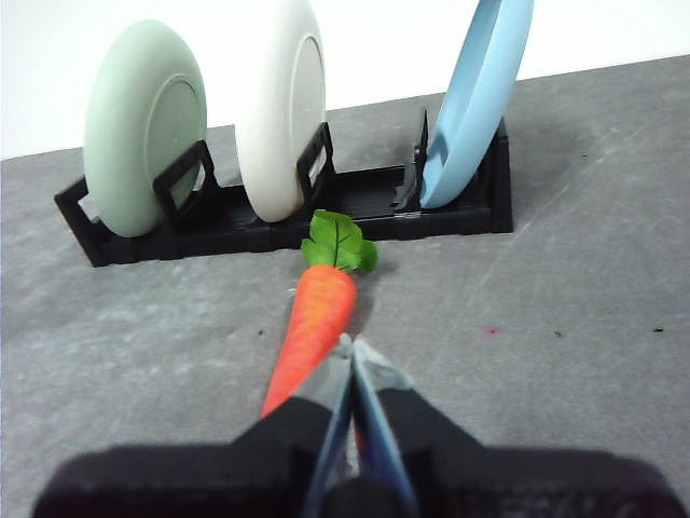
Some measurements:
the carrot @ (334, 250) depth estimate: 0.342 m
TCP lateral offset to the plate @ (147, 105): 0.167 m to the left
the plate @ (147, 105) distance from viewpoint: 0.398 m
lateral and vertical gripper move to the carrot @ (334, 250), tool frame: 0.013 m to the left, then 0.047 m down
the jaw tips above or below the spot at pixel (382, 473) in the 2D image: above
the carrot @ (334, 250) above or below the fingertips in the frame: above
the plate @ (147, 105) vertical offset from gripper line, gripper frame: 0.044 m up
